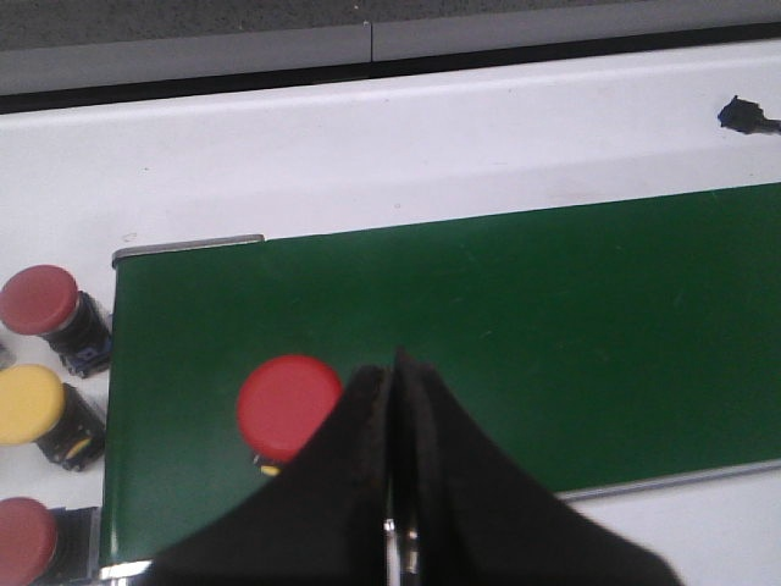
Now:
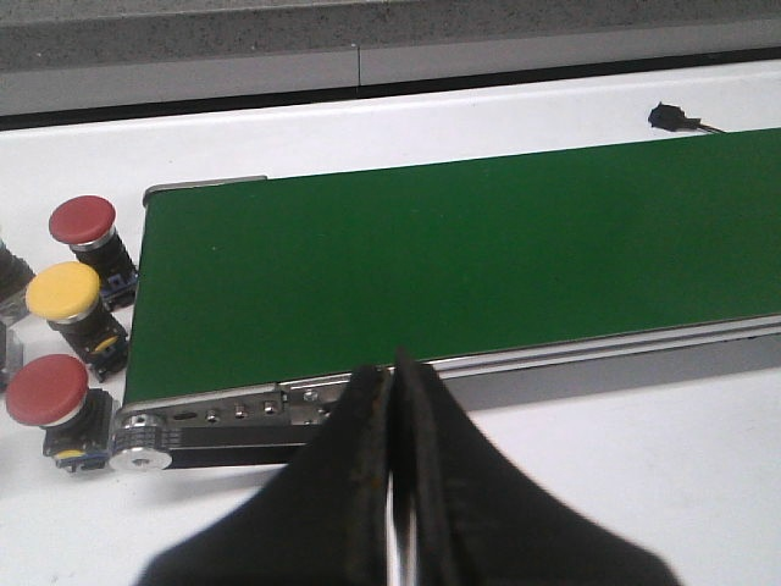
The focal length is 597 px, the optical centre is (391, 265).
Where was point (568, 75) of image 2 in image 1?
[625, 46]
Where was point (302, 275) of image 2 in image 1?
hidden
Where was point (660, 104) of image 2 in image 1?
[735, 99]
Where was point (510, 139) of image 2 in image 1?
[552, 141]
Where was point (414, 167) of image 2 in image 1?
[441, 223]
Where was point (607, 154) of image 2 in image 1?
[678, 207]
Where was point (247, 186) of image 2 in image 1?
[237, 249]
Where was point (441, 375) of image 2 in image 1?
hidden
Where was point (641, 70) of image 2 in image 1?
[713, 40]
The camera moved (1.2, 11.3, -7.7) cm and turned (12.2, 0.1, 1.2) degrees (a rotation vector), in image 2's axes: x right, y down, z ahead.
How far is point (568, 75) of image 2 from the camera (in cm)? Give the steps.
Same point in image 1: (625, 46)
Lens distortion: small
Without the rotation = (625, 46) rotated by (-12.2, -0.1, -1.2) degrees = (608, 177)
Parallax in y = 177 - 75 = 102 px
Pixels from centre = 177 - 265 = -88 px
Depth = (focal length × move down - pixels from centre × move ahead) / parallax = (597 × 11.3 - (-88) × (-7.7)) / 102 = (6746.1 - 677.6) / 102 = 6068.5 / 102 = 59.5 cm
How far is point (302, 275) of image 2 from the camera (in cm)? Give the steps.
Same point in image 1: hidden, so can't triangulate
Depth ≈ 35.1 cm
